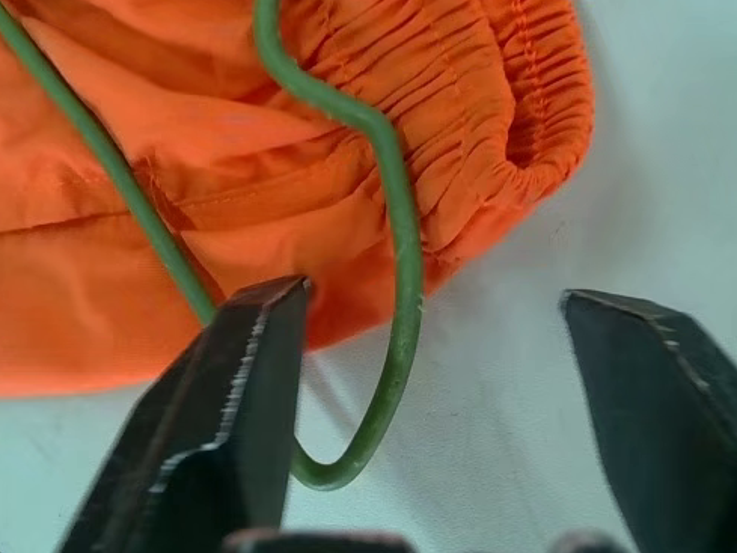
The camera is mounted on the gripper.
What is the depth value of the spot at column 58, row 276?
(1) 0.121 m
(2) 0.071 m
1
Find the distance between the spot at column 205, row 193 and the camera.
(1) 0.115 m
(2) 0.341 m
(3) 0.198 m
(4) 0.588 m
1
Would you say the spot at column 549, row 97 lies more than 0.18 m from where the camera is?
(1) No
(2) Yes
1
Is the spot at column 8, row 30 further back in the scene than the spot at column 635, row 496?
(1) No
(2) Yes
2
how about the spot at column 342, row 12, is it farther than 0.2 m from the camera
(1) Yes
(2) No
2
